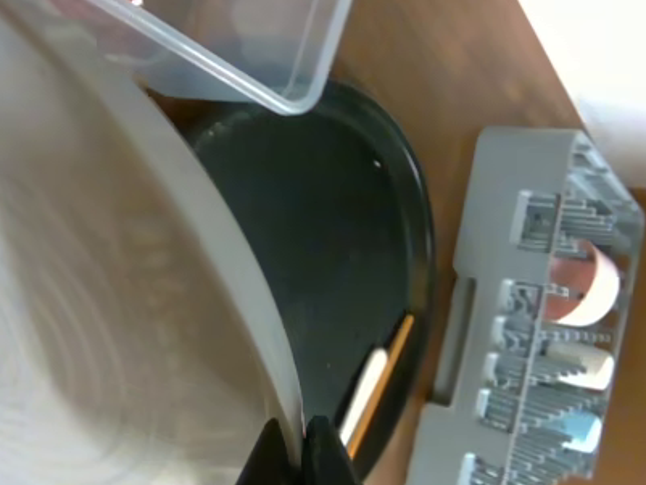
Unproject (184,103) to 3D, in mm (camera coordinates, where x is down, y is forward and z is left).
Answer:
(-78, 294, 78)

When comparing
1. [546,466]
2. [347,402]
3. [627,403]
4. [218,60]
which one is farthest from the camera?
[627,403]

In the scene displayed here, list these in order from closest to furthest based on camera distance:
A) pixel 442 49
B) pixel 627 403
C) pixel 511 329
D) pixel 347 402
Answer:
1. pixel 347 402
2. pixel 442 49
3. pixel 511 329
4. pixel 627 403

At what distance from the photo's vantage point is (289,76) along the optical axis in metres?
0.233

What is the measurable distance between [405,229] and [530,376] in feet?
0.678

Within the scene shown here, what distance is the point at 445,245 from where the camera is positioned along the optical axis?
57.3 centimetres

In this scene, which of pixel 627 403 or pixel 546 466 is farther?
pixel 627 403

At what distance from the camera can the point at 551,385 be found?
82.1 cm

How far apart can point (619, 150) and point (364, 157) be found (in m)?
0.765

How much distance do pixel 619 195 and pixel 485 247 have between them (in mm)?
361

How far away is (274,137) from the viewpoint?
34.8 centimetres

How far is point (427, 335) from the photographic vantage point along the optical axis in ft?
1.717

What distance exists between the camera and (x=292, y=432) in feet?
0.276

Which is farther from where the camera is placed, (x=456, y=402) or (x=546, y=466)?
(x=546, y=466)

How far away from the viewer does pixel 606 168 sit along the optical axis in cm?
66.5

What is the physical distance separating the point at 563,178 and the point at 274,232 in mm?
331

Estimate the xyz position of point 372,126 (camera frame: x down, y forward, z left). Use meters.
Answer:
(-0.090, 0.414, -0.039)

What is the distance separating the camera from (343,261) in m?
0.430

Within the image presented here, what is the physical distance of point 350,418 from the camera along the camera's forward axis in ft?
1.491

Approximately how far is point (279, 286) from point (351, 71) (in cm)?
17.7

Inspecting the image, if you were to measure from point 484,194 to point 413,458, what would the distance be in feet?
1.001

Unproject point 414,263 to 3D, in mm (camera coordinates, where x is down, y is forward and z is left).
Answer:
(21, 510, -88)

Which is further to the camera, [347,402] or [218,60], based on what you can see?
[347,402]
